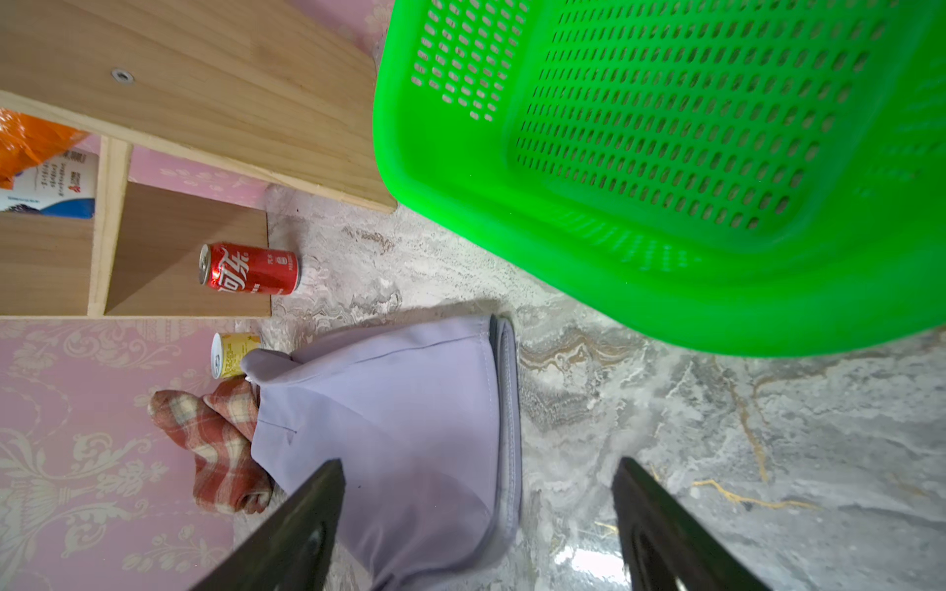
If the robot grabbed at the view's centre and missed the green basket at (694, 156), on which side of the green basket at (694, 156) did that attempt land, left or right?
Left

On which side should I place a label so it sits over the green basket at (694, 156), right or left?
Right

